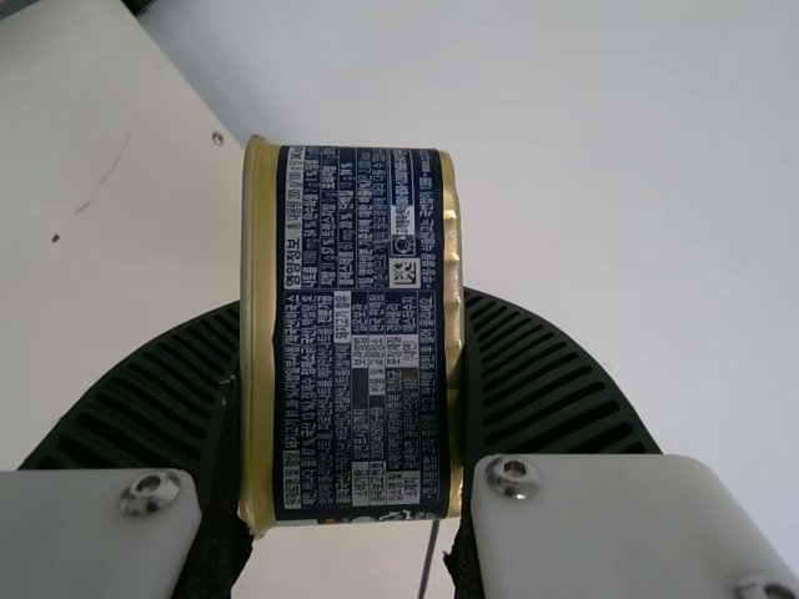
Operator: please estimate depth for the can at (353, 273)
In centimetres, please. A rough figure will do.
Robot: Roughly 10 centimetres from the viewpoint.
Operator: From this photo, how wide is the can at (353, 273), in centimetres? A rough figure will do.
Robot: Somewhere near 5 centimetres.
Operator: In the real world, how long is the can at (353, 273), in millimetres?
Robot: Estimated 79 millimetres.
